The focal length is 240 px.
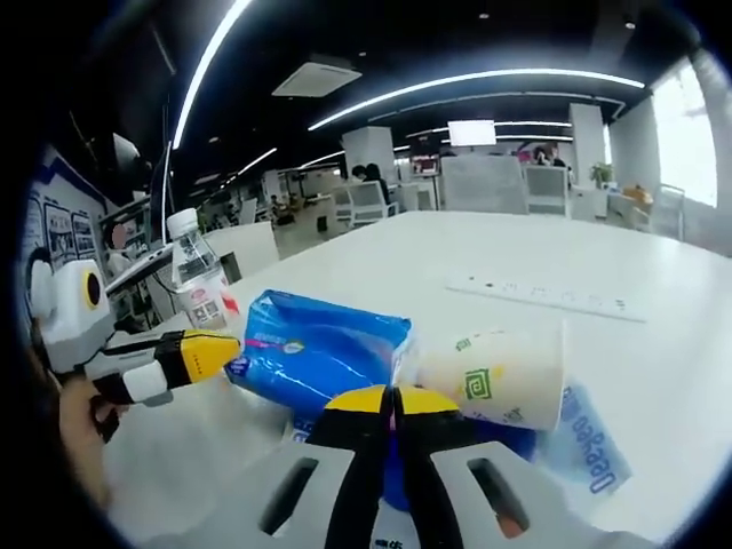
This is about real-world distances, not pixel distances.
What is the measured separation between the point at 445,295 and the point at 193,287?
0.964 feet

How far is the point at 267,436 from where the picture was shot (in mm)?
148

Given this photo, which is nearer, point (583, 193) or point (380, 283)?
point (380, 283)

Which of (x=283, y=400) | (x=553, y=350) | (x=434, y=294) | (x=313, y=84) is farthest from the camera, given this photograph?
(x=313, y=84)

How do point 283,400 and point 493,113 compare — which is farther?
point 493,113

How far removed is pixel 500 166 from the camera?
111.3cm

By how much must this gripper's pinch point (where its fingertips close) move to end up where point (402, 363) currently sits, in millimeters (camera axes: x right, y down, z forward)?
(-3, -8, 4)

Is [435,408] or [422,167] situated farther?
[422,167]

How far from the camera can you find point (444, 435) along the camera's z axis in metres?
0.065

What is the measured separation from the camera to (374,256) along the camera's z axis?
0.514 m

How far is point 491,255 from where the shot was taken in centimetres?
43.4

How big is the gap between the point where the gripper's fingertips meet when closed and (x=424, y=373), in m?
0.016

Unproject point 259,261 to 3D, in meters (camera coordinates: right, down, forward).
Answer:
(-1.033, -0.143, 1.755)

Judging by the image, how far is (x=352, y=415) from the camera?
0.077 metres

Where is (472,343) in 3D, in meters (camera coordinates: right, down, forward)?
(0.050, 0.038, 0.134)

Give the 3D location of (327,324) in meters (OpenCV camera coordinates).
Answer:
(-0.041, 0.031, 0.162)

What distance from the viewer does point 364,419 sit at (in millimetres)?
75

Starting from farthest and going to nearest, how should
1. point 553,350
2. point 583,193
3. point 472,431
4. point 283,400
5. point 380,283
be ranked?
point 583,193 > point 380,283 > point 283,400 > point 553,350 > point 472,431

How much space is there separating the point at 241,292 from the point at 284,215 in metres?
5.101

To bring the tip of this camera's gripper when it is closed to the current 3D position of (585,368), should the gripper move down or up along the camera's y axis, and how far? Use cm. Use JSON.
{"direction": "down", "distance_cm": 2.6}

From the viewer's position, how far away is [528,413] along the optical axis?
0.312ft

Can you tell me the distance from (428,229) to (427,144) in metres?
3.265

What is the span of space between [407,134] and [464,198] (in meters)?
4.452

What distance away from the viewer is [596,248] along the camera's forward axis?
395 mm

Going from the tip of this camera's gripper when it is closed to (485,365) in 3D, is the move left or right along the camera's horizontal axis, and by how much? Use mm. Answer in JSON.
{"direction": "right", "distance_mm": 41}

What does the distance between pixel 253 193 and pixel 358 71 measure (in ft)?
11.692

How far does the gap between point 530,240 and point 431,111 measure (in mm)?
5249
